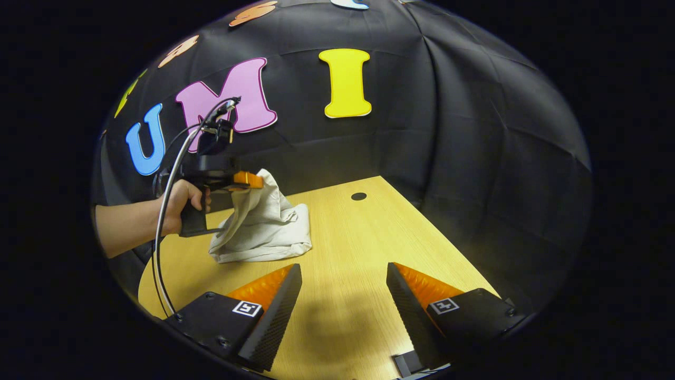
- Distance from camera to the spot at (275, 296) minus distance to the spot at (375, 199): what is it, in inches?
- Just about -20.0in.
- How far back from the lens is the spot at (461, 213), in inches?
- It's about 22.8in away.
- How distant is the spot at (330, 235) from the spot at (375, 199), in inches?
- Straight line: 9.1in.
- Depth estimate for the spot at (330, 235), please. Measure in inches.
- Somewhere near 18.0in.
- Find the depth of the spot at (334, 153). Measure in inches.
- Its depth is about 25.5in.
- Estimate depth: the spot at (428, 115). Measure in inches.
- The depth is 21.5in.
